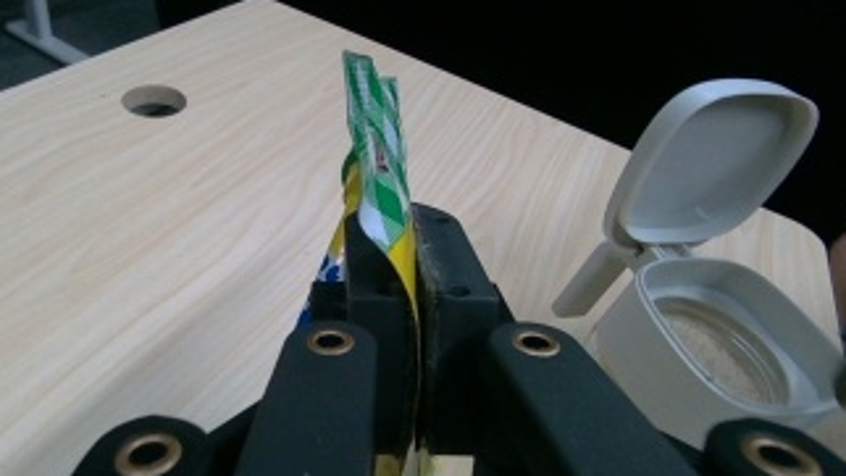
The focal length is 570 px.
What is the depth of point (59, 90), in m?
0.444
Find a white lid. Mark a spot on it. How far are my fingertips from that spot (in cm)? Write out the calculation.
Where the fingertips would meet: pixel (395, 253), depth ~ 11.4 cm
White lid: pixel (721, 145), depth ~ 23.3 cm
Ahead = object depth - fingertip depth = 23.3 - 11.4 = 11.9 cm
Right of the fingertips ~ 14.4 cm
Down from the fingertips ~ -3.6 cm
Total distance = sqrt(ahead**2 + right**2 + down**2) = sqrt(11.9**2 + 14.4**2 + (-3.6)**2) = 19.0 cm
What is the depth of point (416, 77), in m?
0.566
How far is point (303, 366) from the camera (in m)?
0.067
